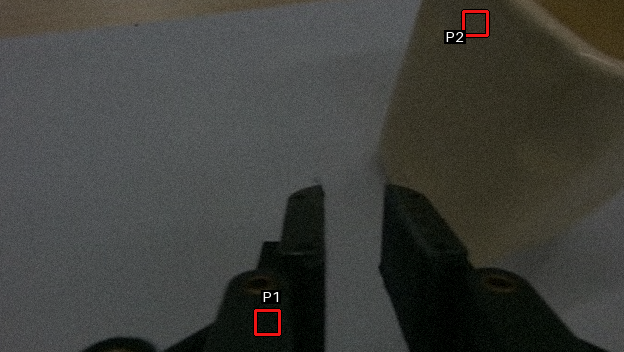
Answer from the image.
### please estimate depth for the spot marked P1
63 millimetres

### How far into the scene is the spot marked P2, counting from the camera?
133 millimetres

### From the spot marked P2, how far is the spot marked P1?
118 millimetres

